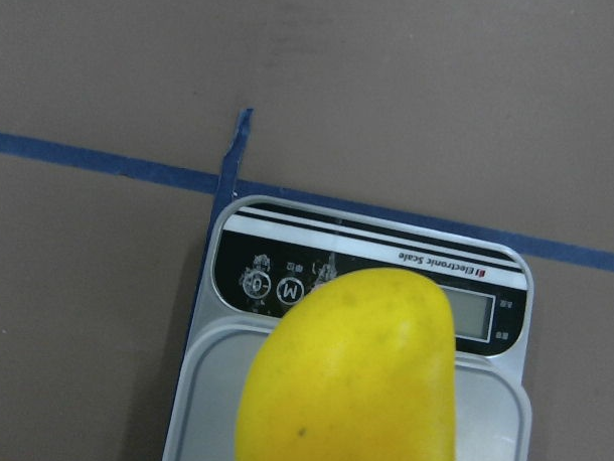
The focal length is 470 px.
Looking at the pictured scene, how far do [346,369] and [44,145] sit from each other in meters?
0.177

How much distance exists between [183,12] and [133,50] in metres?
0.031

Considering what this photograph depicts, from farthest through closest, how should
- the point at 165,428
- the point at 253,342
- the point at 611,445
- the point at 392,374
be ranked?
the point at 611,445
the point at 165,428
the point at 253,342
the point at 392,374

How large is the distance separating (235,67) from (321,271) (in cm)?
11.0

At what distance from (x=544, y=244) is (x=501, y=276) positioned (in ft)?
0.146

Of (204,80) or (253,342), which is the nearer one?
(253,342)

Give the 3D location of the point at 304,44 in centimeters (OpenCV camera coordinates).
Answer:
(-0.1, -9.4, 23.5)

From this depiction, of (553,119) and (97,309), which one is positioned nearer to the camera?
(97,309)

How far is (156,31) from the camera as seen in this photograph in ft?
0.747

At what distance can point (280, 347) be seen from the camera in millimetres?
145

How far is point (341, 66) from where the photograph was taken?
0.237 metres

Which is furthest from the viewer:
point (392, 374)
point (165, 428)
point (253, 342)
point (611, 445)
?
point (611, 445)

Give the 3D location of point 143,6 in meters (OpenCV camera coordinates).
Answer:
(-0.080, -0.109, 0.228)

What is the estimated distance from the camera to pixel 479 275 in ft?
0.698

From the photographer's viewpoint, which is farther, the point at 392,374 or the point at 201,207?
the point at 201,207

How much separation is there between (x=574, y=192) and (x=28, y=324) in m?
0.276

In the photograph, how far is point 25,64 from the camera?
22.0cm

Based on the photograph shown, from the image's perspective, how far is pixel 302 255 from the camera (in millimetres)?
203

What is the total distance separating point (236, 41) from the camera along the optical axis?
0.232 meters

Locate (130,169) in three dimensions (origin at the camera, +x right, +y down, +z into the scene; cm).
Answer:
(-8.4, -2.9, 22.1)

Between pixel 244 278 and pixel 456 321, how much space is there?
0.315 feet

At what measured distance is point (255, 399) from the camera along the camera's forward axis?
0.142 metres

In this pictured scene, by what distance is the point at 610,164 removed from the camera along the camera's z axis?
24.9cm
